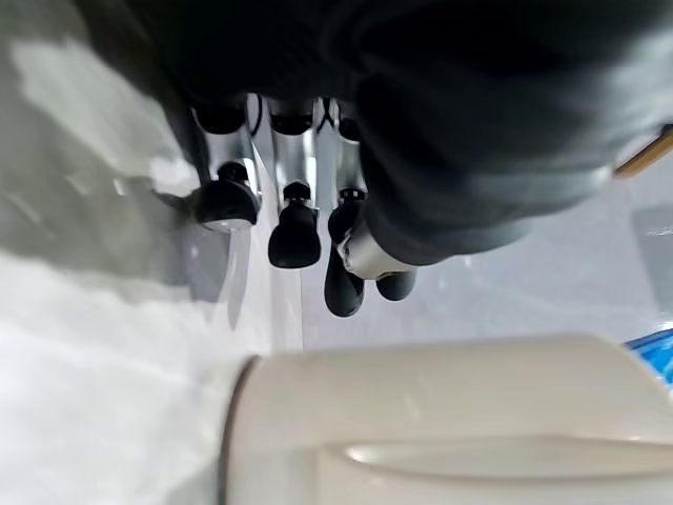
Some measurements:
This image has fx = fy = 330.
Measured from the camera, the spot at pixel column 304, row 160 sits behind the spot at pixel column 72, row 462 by 7.3 cm.
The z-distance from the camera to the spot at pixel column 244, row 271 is 17.0 cm.
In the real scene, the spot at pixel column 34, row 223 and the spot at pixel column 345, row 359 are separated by 13.3 cm, point to point.
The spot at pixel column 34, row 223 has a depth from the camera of 6.4 cm.
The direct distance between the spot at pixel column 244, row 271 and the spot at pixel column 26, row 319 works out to 10.8 cm.
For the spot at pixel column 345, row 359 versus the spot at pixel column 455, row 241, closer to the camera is the spot at pixel column 455, row 241.
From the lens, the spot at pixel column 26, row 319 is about 6.3 cm away.
